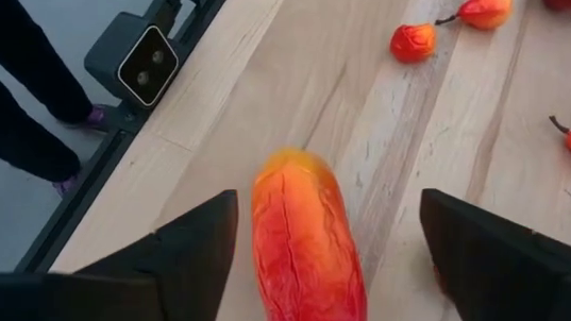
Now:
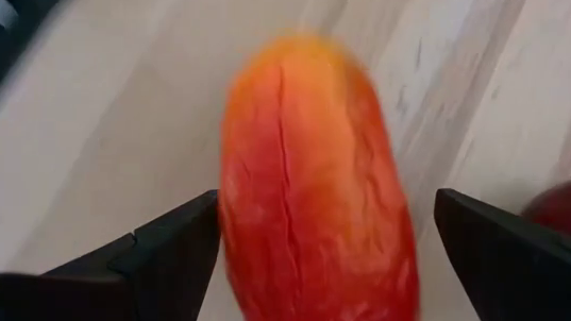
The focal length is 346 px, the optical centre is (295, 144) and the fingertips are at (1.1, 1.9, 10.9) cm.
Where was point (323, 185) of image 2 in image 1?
[308, 236]
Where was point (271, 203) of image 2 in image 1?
[281, 247]
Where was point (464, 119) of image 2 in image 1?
[399, 192]
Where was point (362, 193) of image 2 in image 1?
[328, 239]
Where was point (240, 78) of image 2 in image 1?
[260, 178]
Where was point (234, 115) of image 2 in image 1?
[258, 199]
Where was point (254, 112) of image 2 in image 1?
[269, 197]
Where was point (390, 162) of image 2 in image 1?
[345, 221]
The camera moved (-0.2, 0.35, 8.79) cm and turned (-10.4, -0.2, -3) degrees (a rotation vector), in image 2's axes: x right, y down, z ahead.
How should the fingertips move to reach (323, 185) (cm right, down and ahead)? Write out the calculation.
Match in image 1: (308, 236)
Lens distortion: small
With the camera's turn undone = (308, 236) rotated by (10.4, 0.2, 3) degrees = (306, 172)
Parallax in x = 306 - 323 = -17 px
Pixels from centre = 306 - 295 = 11 px
Depth = (focal length * move right - pixels from centre * move ahead) / parallax = (346 * (-0.2) - 11 * 8.79) / (-17) = (-69.2 - 96.69) / (-17) = -165.89 / (-17) = 9.8 cm
Right of the camera = (x - centre x) * depth / focal length = (323 - 295) * 9.8 / 346 = 0.8 cm
Down from the camera = (y - centre y) * depth / focal length = (185 - 144) * 9.8 / 346 = 1.2 cm
Offset = (right, down, depth) - fingertips = (0.8, 1.2, 9.8) - (1.1, 1.9, 10.9) = (-0.3, -0.7, -1.1) cm
Would closing now pinch that exact spot? maybe
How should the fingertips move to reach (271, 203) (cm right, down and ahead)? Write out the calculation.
Match in image 1: (281, 247)
Lens distortion: small
With the camera's turn undone = (281, 247) rotated by (10.4, 0.2, 3) degrees = (279, 181)
Parallax in y = 181 - 203 = -22 px
Pixels from centre = 181 - 144 = 37 px
Depth = (focal length * move down - pixels from centre * move ahead) / parallax = (346 * 0.35 - 37 * 8.79) / (-22) = (121.1 - 325.23) / (-22) = -204.13 / (-22) = 9.3 cm
Right of the camera = (x - centre x) * depth / focal length = (271 - 295) * 9.3 / 346 = -0.6 cm
Down from the camera = (y - centre y) * depth / focal length = (203 - 144) * 9.3 / 346 = 1.6 cm
Offset = (right, down, depth) - fingertips = (-0.6, 1.6, 9.3) - (1.1, 1.9, 10.9) = (-1.7, -0.3, -1.6) cm
Would closing now pinch that exact spot? yes
